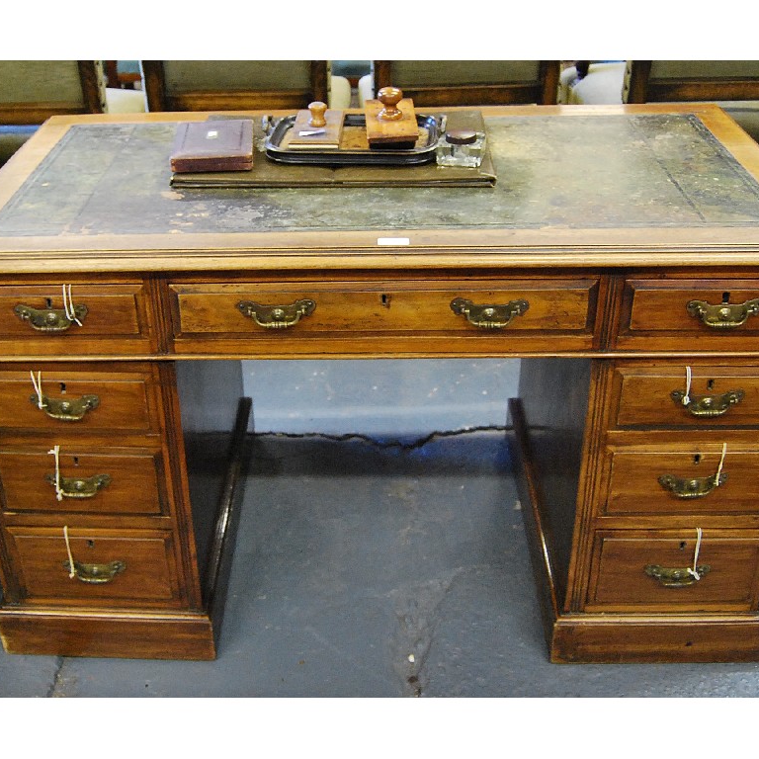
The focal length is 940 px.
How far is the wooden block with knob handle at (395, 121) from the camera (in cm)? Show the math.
Edge pixels: (391, 86), (391, 147)
Actual span ≈ 12.0 cm
Span in the image = 147 − 86 = 61 px
Depth = focal length × actual span / span in the image = 940 × 12.0 / 61 = 184.9 cm
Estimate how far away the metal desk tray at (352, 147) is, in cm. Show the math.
Edge pixels: (261, 140), (439, 140)
Actual span ≈ 34.9 cm
Span in the image = 439 − 261 = 178 px
Depth = focal length × actual span / span in the image = 940 × 34.9 / 178 = 184.3 cm
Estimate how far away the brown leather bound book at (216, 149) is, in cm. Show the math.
Edge pixels: (173, 147), (253, 144)
Actual span ≈ 15.6 cm
Span in the image = √((253 − 173)² + (147 − 144)²) = 80 px
Depth = focal length × actual span / span in the image = 940 × 15.6 / 80 = 183.3 cm
